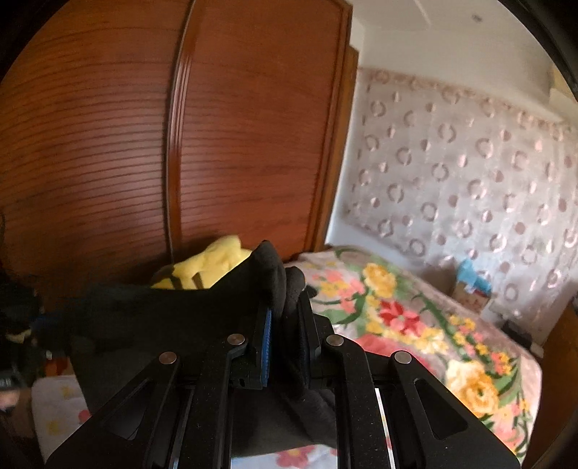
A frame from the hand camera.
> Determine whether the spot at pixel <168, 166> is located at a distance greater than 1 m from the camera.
no
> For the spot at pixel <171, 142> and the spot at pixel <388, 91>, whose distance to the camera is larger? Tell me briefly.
The spot at pixel <388, 91>, by depth.
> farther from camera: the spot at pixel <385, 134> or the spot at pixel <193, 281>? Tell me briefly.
The spot at pixel <385, 134> sits farther back.
